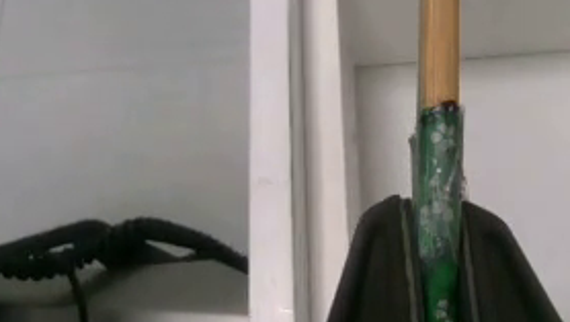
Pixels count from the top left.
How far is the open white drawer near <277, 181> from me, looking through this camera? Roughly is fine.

Around 284 mm

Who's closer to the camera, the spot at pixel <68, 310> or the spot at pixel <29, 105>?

The spot at pixel <68, 310>

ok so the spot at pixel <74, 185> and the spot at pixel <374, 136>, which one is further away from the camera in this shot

The spot at pixel <74, 185>

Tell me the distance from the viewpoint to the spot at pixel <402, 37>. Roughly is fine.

Around 440 mm

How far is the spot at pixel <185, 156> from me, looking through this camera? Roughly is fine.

Around 956 mm

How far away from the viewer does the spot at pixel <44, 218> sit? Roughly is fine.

Around 967 mm

